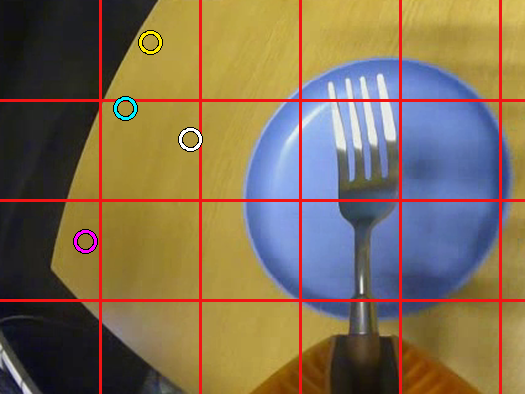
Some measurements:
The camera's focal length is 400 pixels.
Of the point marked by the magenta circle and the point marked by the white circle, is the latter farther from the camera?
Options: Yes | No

No

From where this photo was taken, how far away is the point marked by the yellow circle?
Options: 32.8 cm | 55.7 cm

55.7 cm

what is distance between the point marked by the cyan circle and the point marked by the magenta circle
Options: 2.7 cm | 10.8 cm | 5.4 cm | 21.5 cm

21.5 cm

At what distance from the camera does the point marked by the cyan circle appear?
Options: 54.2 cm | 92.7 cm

54.2 cm

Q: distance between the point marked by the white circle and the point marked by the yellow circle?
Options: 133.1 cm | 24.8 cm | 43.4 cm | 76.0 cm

24.8 cm

